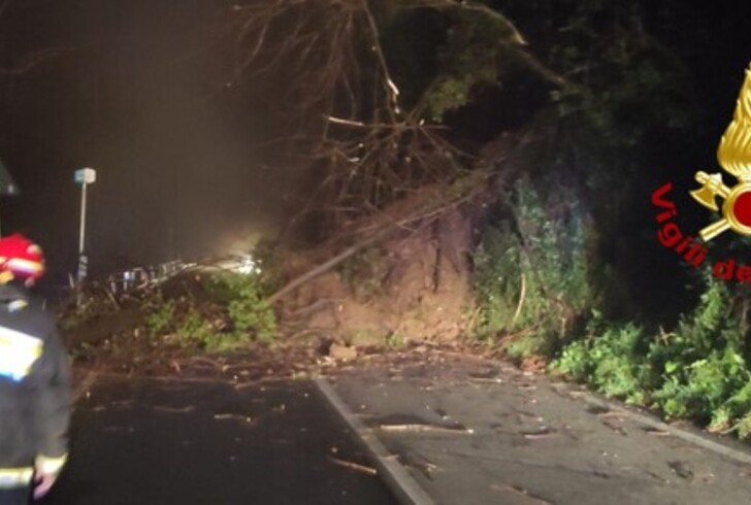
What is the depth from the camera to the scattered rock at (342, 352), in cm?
1595.3
